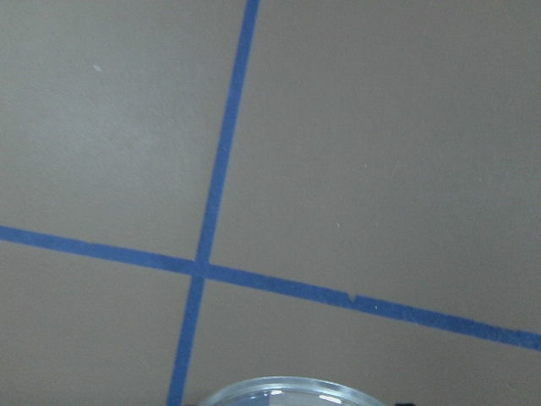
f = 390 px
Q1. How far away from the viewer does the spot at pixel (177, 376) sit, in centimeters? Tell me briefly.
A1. About 27.5 cm from the camera.

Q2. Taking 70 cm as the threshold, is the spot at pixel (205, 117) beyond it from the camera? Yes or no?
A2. no

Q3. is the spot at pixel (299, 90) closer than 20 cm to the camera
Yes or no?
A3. no

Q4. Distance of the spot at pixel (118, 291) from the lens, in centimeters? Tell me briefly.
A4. Roughly 28.3 cm.

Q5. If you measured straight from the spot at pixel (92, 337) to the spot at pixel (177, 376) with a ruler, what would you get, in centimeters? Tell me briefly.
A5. That's roughly 6.8 cm.

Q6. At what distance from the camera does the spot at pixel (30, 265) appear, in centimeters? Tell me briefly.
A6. The spot at pixel (30, 265) sits about 28.9 cm away.

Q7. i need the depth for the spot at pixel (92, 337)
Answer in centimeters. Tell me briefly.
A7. I'd estimate 28.1 cm.

